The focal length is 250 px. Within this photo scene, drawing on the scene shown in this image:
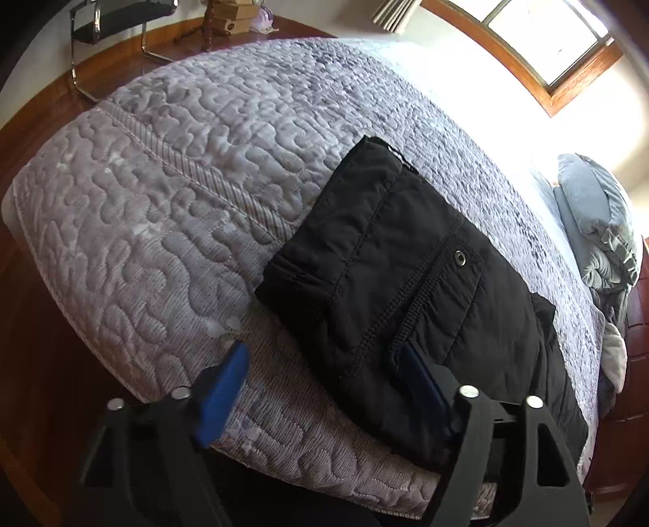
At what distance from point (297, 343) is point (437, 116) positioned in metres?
0.587

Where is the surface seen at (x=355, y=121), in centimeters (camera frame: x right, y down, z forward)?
(3.8, -18.9, 26.3)

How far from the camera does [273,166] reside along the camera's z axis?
0.186 m

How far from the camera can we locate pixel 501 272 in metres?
0.193

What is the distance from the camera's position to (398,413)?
0.426 ft

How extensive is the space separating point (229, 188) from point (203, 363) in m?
0.125

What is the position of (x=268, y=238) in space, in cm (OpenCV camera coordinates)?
(-3.9, -2.6, 17.0)

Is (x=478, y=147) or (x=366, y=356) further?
(x=478, y=147)

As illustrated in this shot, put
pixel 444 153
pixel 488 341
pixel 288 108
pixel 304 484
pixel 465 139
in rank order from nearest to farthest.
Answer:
1. pixel 304 484
2. pixel 488 341
3. pixel 288 108
4. pixel 444 153
5. pixel 465 139

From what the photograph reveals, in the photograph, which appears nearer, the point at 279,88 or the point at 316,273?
the point at 316,273

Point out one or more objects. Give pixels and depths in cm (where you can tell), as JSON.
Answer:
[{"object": "metal-framed chair", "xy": [105, 24]}, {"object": "grey quilted bedspread", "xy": [170, 170], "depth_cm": 15.9}, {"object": "wooden floor", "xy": [45, 117]}, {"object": "black pants", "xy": [405, 275], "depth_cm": 15.5}]

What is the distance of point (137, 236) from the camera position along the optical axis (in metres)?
0.133

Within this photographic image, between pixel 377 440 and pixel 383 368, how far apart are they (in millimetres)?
66

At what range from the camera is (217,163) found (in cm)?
17.3

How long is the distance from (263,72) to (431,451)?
43.7cm

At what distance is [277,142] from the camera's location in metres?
0.194

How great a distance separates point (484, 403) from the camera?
0.199 feet

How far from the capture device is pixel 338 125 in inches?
9.56
